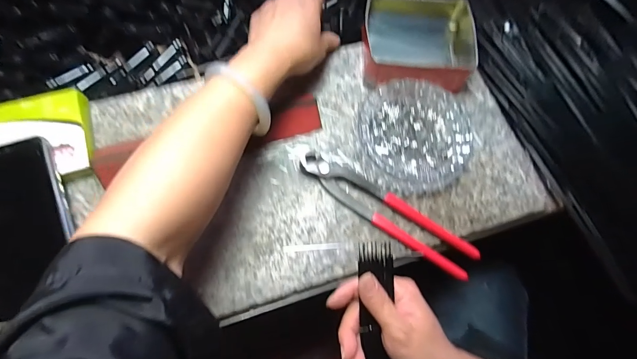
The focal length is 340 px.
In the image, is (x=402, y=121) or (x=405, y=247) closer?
(x=405, y=247)

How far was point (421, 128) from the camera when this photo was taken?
383 millimetres

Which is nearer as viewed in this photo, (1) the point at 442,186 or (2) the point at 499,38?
(1) the point at 442,186

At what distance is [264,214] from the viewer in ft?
1.14

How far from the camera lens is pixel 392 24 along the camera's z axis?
42.0cm

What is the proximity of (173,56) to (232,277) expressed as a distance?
27.5cm

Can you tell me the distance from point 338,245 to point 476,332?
0.786 ft

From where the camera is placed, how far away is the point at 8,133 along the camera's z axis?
0.33 m

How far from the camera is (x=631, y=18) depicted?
404mm

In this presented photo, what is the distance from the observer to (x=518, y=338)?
44.6 cm

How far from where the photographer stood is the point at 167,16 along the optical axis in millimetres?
420

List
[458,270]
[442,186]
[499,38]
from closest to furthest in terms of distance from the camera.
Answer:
[458,270] → [442,186] → [499,38]

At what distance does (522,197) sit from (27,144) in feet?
1.64

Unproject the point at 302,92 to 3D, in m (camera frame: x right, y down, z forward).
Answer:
(-0.019, -0.101, 0.399)

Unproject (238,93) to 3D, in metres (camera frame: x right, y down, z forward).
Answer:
(-0.062, -0.067, 0.268)

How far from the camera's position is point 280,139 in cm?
37.9

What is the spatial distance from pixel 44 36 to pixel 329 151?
1.096 feet

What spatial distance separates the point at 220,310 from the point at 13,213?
206 millimetres

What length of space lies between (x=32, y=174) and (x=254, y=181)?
0.20 metres

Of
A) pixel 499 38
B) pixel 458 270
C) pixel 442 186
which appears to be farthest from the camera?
pixel 499 38

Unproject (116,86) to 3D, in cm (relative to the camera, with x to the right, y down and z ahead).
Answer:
(-23.9, -11.0, 40.5)

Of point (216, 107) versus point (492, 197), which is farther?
point (492, 197)

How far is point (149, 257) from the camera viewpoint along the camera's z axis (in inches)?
7.78
